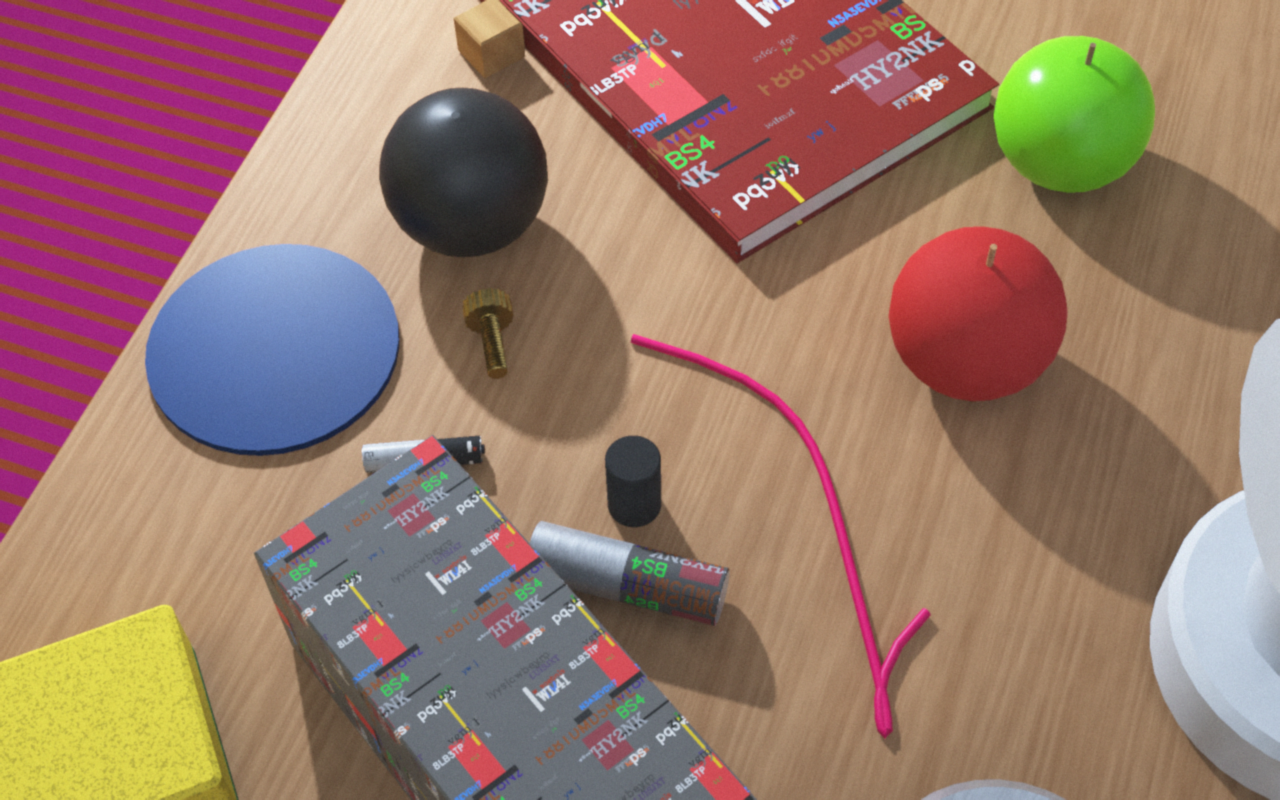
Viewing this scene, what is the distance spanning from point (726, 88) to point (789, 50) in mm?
35

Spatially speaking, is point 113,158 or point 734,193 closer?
point 734,193

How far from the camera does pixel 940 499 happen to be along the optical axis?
0.65m

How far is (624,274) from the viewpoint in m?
0.71

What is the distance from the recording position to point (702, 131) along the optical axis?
2.406ft

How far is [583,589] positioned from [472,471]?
0.233 ft

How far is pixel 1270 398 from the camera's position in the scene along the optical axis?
1.680 feet

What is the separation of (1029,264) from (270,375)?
0.29 meters

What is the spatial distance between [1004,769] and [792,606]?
0.09 metres

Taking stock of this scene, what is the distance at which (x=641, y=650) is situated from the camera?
620 millimetres

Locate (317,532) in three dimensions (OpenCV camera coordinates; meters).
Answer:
(-0.104, 0.043, 0.568)

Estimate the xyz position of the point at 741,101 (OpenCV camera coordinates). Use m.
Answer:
(0.043, -0.126, 0.742)

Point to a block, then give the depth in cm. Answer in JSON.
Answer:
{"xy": [489, 37], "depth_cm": 75.7}

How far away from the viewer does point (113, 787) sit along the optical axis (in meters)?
0.56

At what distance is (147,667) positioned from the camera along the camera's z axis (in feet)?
1.90

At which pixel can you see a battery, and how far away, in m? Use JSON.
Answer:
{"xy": [633, 573], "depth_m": 0.614}

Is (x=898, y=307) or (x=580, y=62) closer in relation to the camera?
(x=898, y=307)

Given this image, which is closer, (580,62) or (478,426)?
(478,426)

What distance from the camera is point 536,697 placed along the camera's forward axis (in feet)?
1.76
